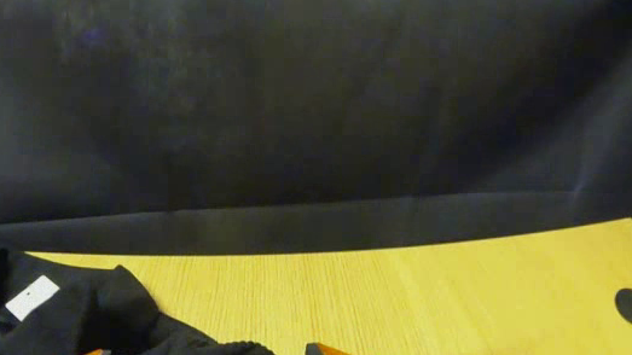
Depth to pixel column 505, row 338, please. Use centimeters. 24.2
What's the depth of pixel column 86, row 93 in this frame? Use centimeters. 38.4
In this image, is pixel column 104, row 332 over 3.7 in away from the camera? Yes
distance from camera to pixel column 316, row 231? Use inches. 20.2
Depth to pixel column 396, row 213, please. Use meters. 0.527
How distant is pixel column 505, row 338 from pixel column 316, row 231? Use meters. 0.310
